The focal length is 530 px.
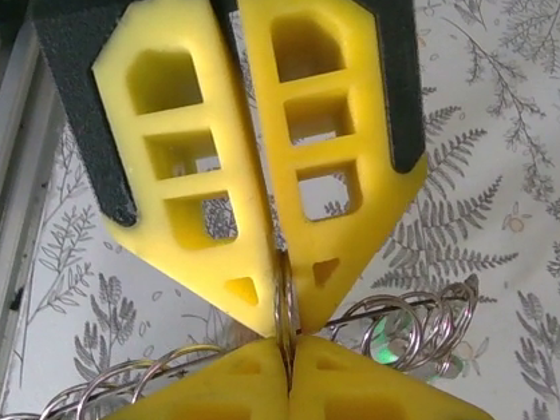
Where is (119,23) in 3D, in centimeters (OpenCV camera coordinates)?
(-2.4, -2.8, 7.7)

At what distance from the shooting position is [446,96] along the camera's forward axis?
30.0 cm

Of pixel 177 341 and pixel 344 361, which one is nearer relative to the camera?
pixel 344 361

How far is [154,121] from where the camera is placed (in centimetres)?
8.2

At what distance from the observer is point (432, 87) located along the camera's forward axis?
0.30 metres

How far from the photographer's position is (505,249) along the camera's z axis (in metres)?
0.27

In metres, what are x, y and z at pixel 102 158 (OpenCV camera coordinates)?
(-0.028, -0.008, 0.083)

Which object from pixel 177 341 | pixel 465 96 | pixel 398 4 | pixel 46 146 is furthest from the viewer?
pixel 465 96

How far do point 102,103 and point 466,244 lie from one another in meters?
0.23

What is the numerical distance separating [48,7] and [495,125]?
10.64 inches

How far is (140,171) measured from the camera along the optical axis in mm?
84

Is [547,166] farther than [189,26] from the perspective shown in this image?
Yes

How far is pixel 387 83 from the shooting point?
81 mm

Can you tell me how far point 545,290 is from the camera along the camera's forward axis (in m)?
0.26

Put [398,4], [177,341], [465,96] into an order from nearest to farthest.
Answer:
[398,4]
[177,341]
[465,96]

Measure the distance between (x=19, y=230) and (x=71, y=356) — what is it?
0.07 m

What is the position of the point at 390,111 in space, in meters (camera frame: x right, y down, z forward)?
(0.018, -0.016, 0.082)

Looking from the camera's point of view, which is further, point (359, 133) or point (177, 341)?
point (177, 341)

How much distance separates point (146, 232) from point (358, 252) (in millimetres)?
36

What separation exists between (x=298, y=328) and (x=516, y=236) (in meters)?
0.21

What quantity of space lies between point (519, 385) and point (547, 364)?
1.8 cm

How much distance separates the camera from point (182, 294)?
9.74 inches

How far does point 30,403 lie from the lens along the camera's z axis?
22.6 cm
